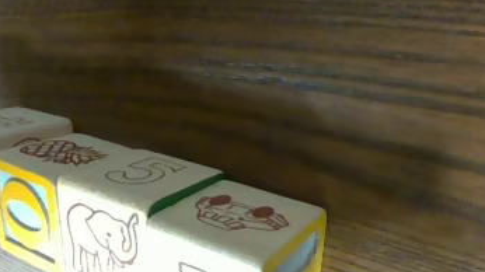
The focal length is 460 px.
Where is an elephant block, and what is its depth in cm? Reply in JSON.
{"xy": [110, 196], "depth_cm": 10.7}
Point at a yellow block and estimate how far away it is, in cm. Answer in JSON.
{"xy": [23, 189], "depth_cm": 12.1}
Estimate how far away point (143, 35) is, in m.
0.126
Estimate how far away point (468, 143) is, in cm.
9.3
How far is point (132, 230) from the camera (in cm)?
10.5
